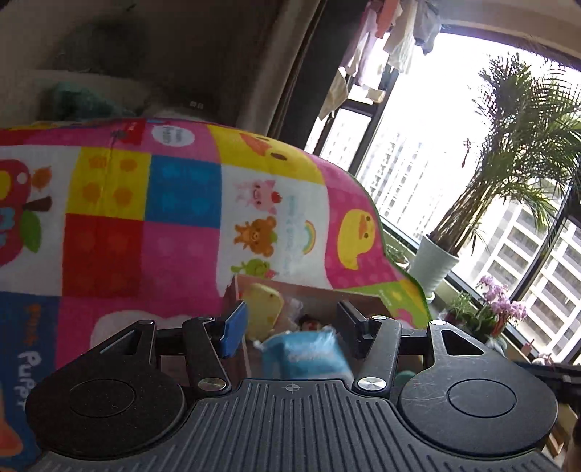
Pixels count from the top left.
Looking through the camera, the spot at pixel (113, 170) is about 0.267 m away.
Looking through the camera, the spot at pixel (323, 365) is about 0.186 m away.
Looking through the camera, the spot at pixel (199, 102) is about 0.829 m away.
Looking through the camera, the spot at pixel (433, 89) is about 1.937 m away.
Looking through the camera, the spot at pixel (234, 112) is about 0.706 m away.
Looking through the camera, the spot at pixel (443, 31) is about 1.697 m away.
Along the camera's viewing axis, the spot at pixel (208, 306) is 0.307 m out.
The straight-line distance between the spot at pixel (199, 102) and the spot at pixel (208, 306) is 0.801 m.
